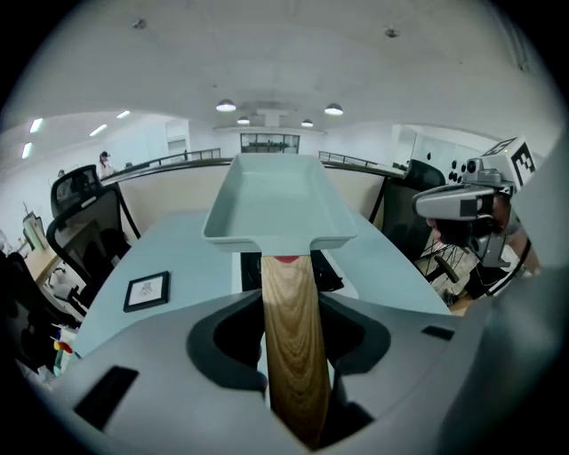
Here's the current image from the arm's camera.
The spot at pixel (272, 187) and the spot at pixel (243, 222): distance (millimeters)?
Roughly 79 mm
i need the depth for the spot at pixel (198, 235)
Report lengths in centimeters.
Roughly 51.9 cm
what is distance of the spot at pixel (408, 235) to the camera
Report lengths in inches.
Roughly 29.4 in
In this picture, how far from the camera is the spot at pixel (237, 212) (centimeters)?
Roughly 16.0 cm
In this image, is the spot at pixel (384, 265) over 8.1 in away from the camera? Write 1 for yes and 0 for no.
1
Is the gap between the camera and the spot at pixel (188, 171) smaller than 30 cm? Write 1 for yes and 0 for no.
0
